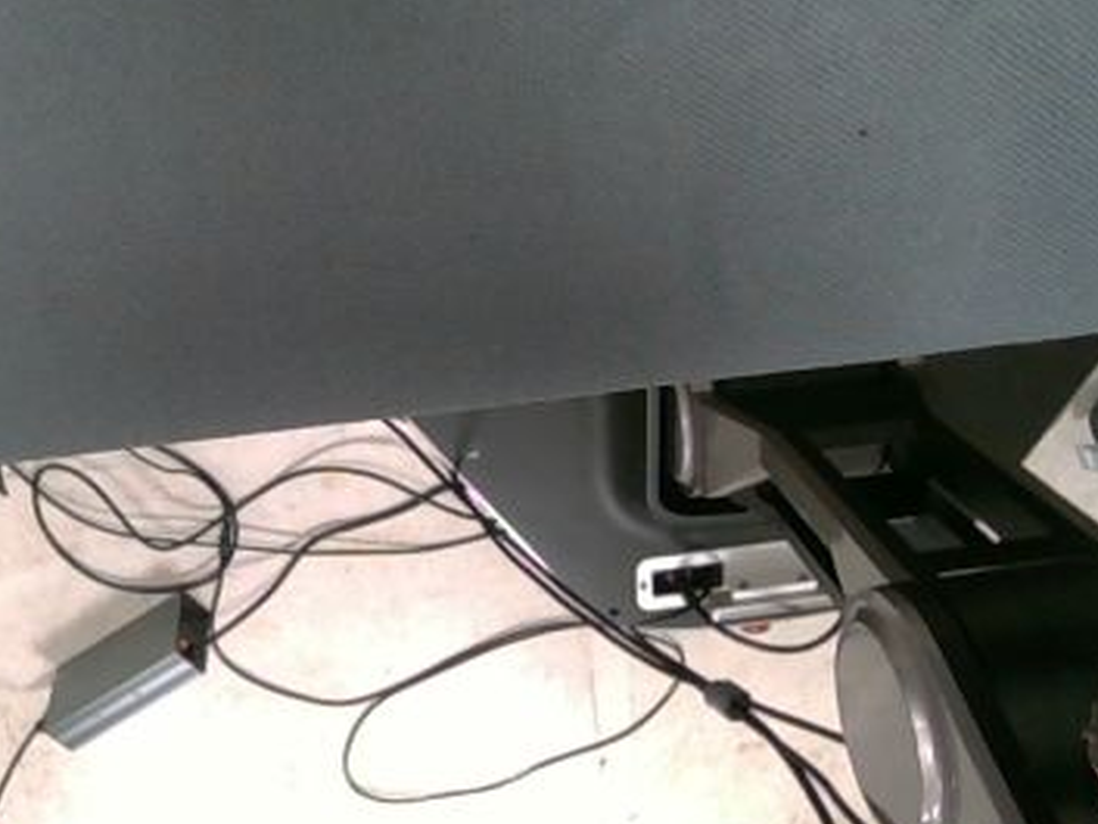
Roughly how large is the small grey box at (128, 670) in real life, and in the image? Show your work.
Physical size: about 22.5 cm
Endpoints: (45, 724), (210, 618)
Size in pixels = sqrt((210 - 45)^2 + (724 - 618)^2) = 196 px
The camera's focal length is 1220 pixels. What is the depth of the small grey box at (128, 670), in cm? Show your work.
Depth = focal length * physical size / size in pixels = 1220 * 22.5 / 196 = 140.1 cm
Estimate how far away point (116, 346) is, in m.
0.198
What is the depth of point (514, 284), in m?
0.197
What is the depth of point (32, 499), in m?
1.302
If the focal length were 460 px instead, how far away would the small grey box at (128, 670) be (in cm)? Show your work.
Depth = focal length * physical size / size in pixels = 460 * 22.5 / 196 = 52.8 cm
